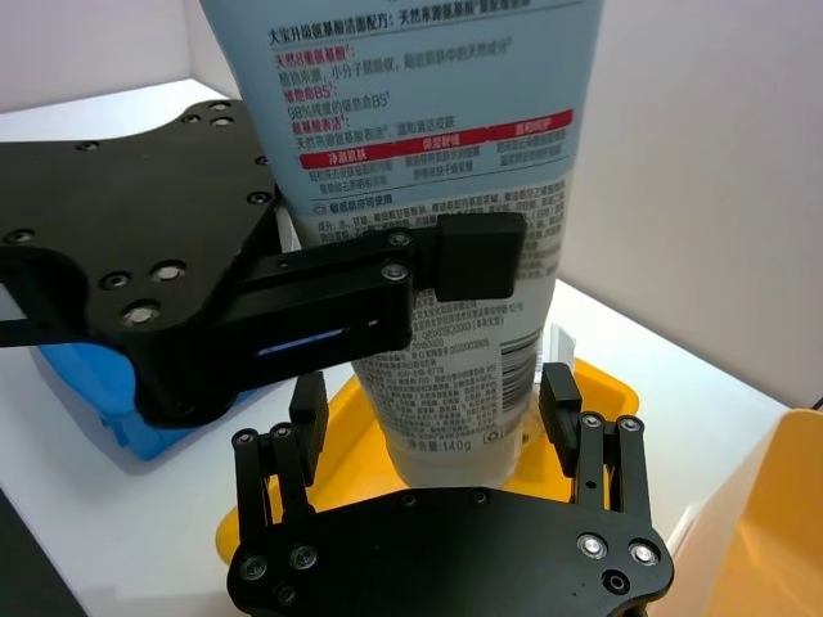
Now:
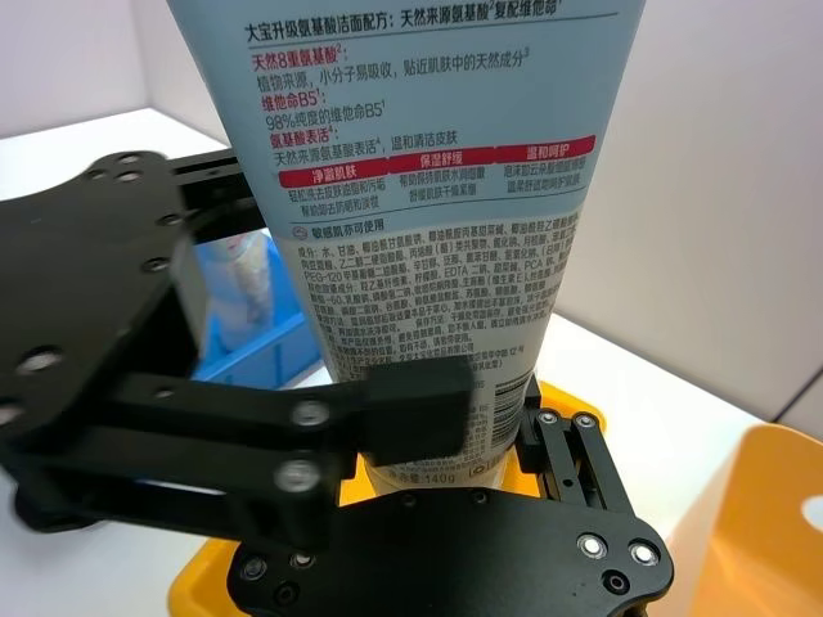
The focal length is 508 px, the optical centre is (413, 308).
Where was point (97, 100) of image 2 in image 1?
[141, 71]
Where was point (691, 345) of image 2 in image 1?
[726, 332]
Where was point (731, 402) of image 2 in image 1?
[763, 392]
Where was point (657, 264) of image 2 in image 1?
[696, 249]
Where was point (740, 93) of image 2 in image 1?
[796, 73]
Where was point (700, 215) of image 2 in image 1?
[744, 200]
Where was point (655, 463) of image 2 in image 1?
[683, 446]
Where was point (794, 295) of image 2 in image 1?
out of view
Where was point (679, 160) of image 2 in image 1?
[726, 142]
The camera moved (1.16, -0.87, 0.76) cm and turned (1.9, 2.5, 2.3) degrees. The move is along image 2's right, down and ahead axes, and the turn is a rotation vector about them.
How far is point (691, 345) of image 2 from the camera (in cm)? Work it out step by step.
Match in image 1: (726, 332)
Lens distortion: small
Corrected for the turn = (726, 332) rotated by (-1.9, -2.5, -2.3) degrees = (698, 336)
Shift in y = 336 - 345 = -9 px, too small to triangulate
Depth ≈ 50.4 cm
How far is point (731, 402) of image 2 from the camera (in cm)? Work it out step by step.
Match in image 1: (763, 392)
Lens distortion: small
Corrected for the turn = (763, 392) rotated by (-1.9, -2.5, -2.3) degrees = (736, 393)
Shift in y = 393 - 402 = -9 px, too small to triangulate
Depth ≈ 50.8 cm
